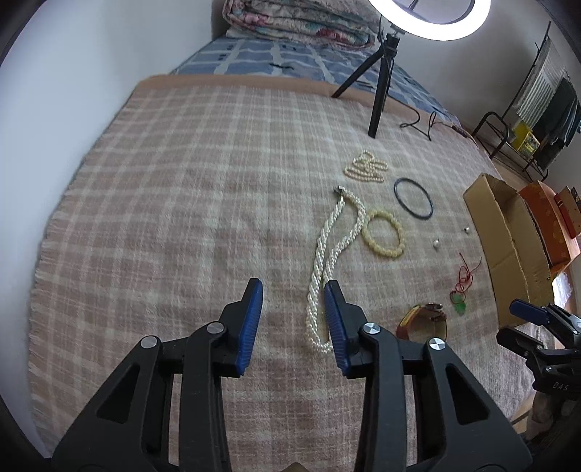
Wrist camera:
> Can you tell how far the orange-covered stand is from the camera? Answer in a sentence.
The camera can't see the orange-covered stand from here.
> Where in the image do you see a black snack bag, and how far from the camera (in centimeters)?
This photo doesn't show any black snack bag.
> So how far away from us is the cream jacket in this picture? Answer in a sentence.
This photo doesn't show any cream jacket.
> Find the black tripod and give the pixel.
(382, 80)
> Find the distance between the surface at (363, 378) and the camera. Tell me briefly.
Looks like 15.8cm.
